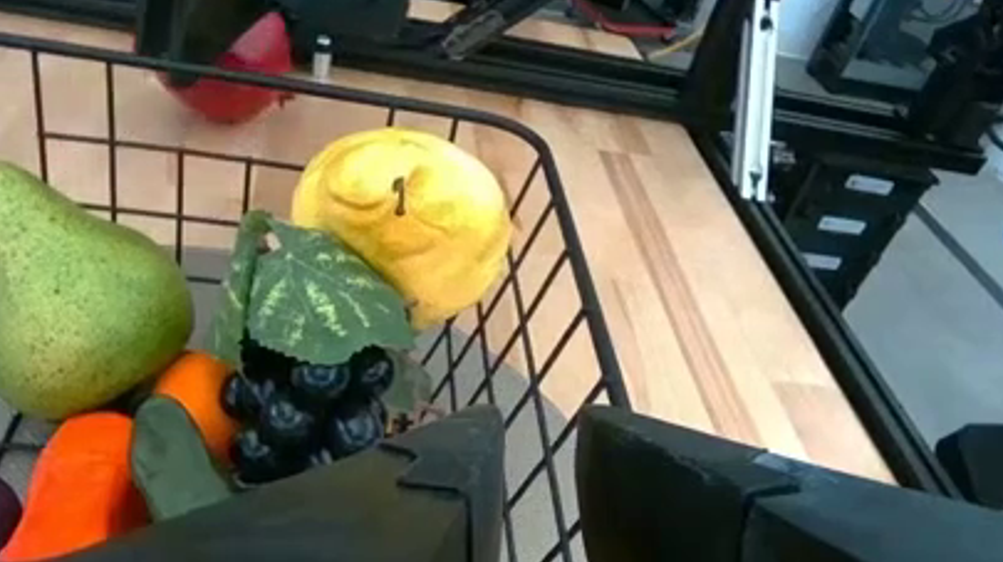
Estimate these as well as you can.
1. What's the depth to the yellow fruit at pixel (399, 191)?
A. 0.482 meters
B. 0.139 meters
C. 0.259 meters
C
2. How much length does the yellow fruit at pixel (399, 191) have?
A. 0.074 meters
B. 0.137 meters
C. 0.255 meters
A
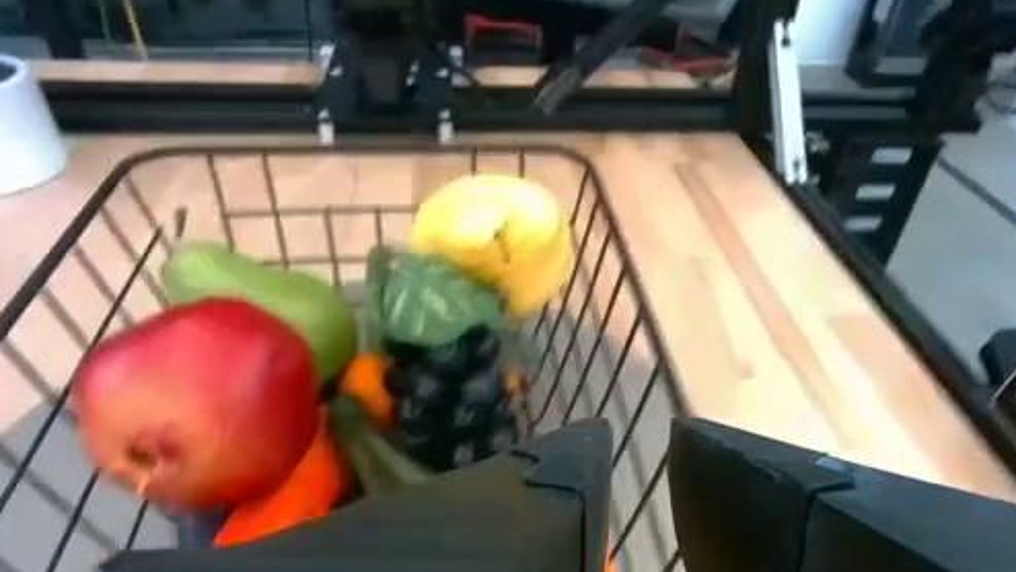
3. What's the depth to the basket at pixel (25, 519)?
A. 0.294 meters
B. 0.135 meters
A
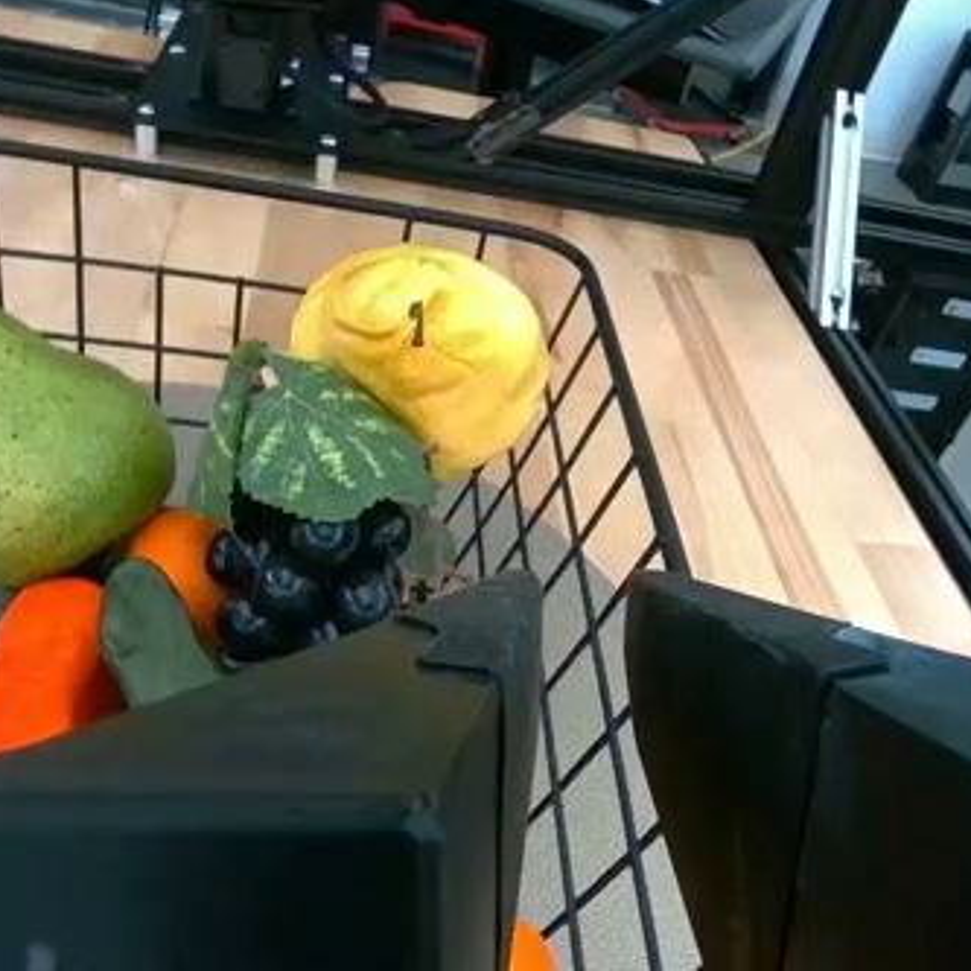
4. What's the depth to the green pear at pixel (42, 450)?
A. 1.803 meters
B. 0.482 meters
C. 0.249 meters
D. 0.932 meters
C
